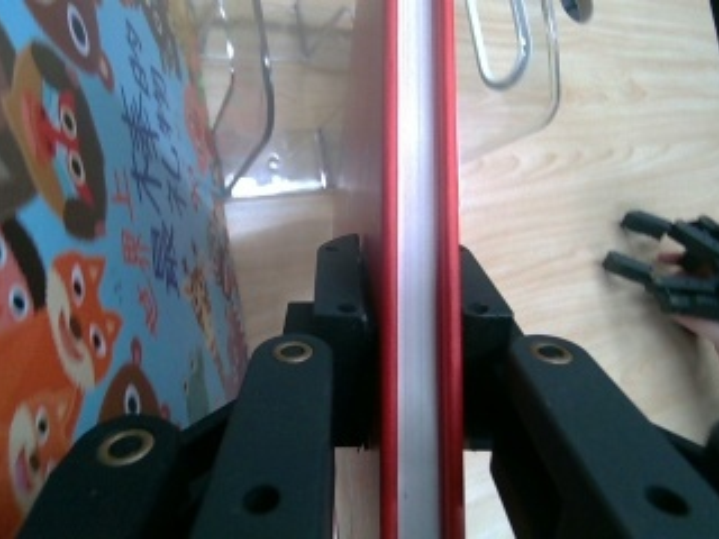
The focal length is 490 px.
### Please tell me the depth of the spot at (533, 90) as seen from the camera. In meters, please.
0.285 metres from the camera.

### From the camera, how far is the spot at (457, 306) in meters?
Looks like 0.079 metres.

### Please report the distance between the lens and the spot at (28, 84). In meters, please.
Its depth is about 0.098 metres.

